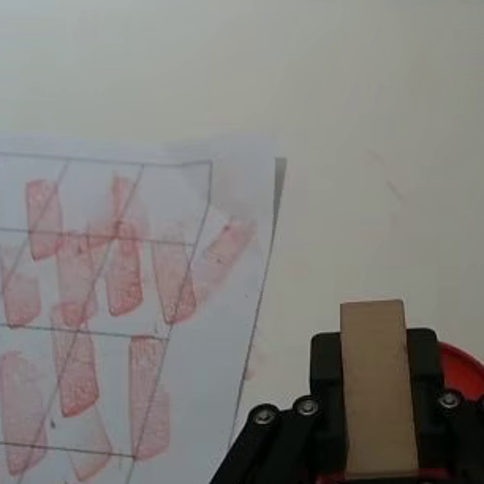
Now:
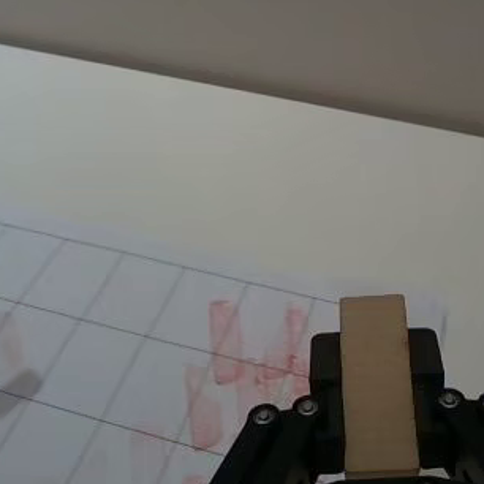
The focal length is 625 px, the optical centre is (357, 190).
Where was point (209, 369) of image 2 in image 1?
[25, 247]
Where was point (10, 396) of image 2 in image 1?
out of view
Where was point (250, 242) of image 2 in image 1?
[70, 119]
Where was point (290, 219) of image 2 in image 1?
[114, 92]
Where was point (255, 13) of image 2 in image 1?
out of view
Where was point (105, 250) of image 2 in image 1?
out of view
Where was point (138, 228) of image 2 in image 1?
out of view
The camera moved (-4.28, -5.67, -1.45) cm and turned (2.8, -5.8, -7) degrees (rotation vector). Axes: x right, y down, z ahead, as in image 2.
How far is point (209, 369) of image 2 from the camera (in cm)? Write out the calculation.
Same point in image 1: (25, 247)
Lens distortion: small
Corrected for the turn = (25, 247) rotated by (-2.8, 5.8, 7) degrees = (95, 239)
Disparity in y = 239 - 369 = -130 px
Pixels from centre = 239 - 190 = 49 px
Depth = (focal length * move down - pixels from centre * move ahead) / disparity = (625 * (-5.67) - 49 * (-1.45)) / (-130) = (-3543.75 - (-71.05)) / (-130) = -3472.7 / (-130) = 26.7 cm
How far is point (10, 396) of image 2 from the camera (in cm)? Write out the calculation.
Same point in image 1: out of view, so can't triangulate
Depth ≈ 25.9 cm
